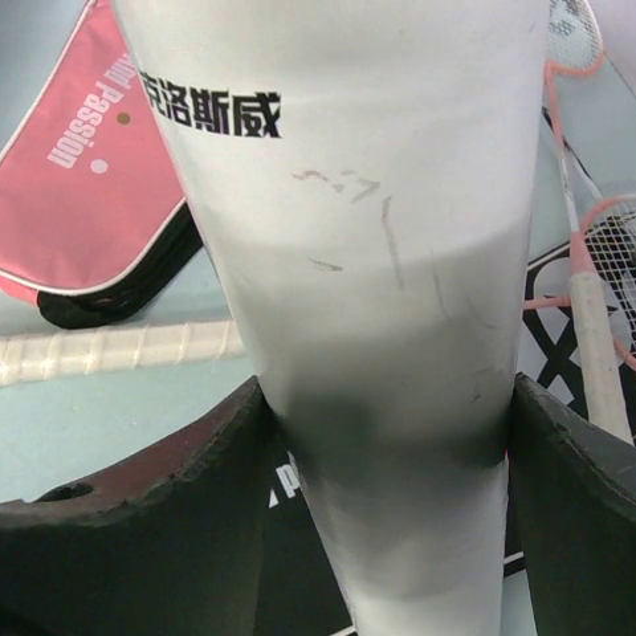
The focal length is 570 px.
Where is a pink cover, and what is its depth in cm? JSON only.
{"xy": [80, 195], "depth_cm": 35.9}
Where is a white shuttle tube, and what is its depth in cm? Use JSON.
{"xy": [361, 211], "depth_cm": 7.8}
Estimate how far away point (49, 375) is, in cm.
31.6
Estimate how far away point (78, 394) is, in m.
0.332
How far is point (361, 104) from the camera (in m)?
0.068
